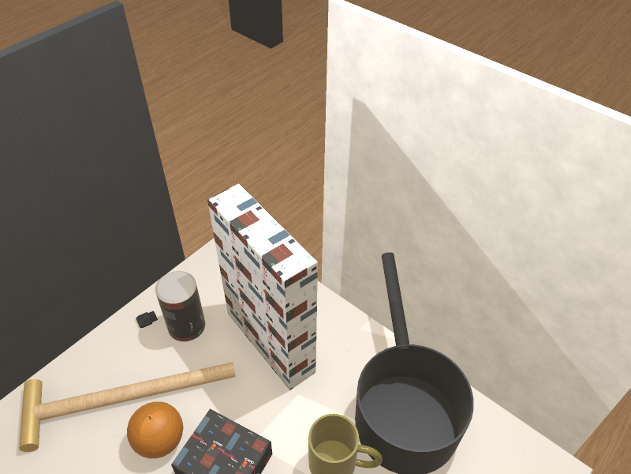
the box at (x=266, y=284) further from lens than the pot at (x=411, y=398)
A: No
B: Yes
A
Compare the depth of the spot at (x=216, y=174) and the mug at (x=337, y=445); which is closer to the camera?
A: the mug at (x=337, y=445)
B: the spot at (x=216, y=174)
A
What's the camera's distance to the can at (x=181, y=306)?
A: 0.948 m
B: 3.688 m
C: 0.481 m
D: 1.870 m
A
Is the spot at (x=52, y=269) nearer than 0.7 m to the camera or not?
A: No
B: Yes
A
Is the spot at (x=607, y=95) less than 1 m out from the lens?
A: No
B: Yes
A
